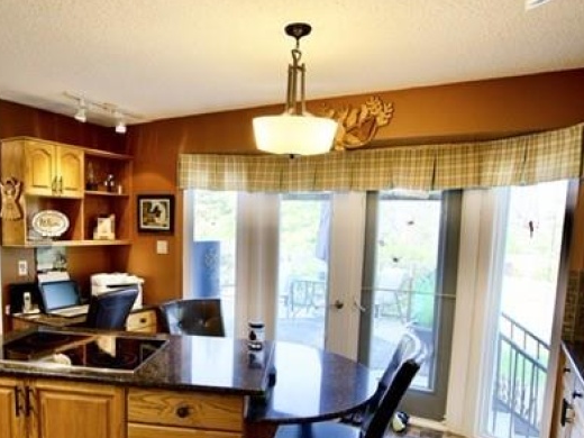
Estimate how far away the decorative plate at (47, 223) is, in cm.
386.7
